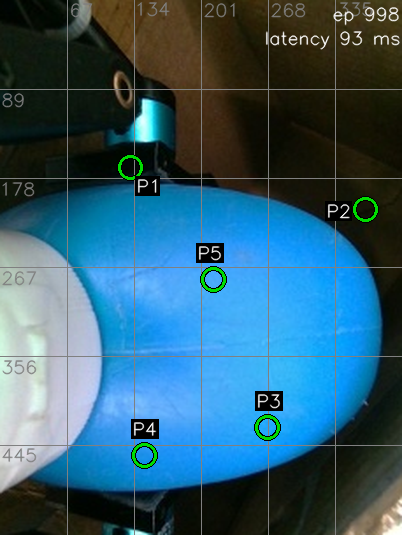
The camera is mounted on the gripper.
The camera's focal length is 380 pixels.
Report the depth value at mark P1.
3.3in
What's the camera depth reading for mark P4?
2.8in
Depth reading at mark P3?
2.9in
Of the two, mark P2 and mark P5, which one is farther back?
mark P2
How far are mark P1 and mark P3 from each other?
2.4in
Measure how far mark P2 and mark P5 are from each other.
6.1in
